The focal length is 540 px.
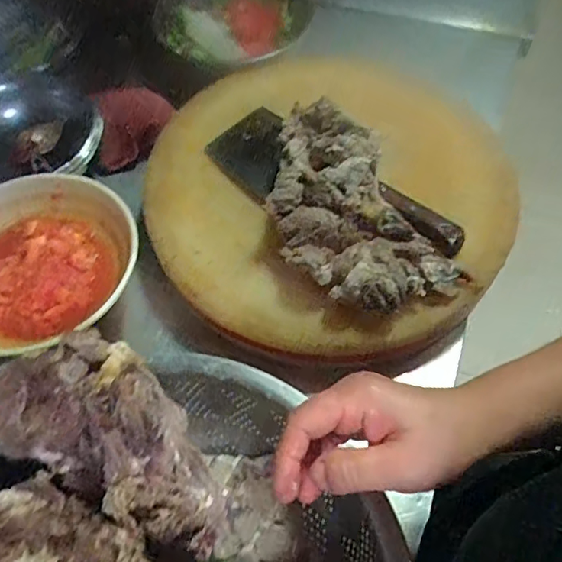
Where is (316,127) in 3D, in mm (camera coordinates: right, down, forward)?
(37, -159, 558)

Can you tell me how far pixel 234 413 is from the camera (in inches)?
19.00

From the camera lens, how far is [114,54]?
766 mm

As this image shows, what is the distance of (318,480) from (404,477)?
0.161ft

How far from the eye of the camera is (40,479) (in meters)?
0.388

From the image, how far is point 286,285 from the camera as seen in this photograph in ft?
1.769

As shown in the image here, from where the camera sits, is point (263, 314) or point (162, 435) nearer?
point (162, 435)

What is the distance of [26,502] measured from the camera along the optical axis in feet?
1.126

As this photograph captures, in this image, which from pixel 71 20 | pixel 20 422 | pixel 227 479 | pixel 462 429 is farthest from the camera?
pixel 71 20

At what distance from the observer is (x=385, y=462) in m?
0.303

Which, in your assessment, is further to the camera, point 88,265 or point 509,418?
point 88,265

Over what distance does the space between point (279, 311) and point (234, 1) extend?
1.601ft

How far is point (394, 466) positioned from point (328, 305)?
233 millimetres

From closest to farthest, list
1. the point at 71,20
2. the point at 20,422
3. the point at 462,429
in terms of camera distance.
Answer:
1. the point at 462,429
2. the point at 20,422
3. the point at 71,20

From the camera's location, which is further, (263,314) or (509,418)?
(263,314)

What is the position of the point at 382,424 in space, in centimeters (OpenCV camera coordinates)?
(5.8, 8.3, 31.1)

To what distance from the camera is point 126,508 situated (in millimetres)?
342

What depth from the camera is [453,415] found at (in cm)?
31.5

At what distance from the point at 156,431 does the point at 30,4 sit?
2.336ft

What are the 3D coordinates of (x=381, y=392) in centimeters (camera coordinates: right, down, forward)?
(5.9, 6.6, 31.7)

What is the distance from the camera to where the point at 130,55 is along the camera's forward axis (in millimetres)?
753

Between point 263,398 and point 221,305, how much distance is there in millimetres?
117

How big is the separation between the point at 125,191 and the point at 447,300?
0.428 metres
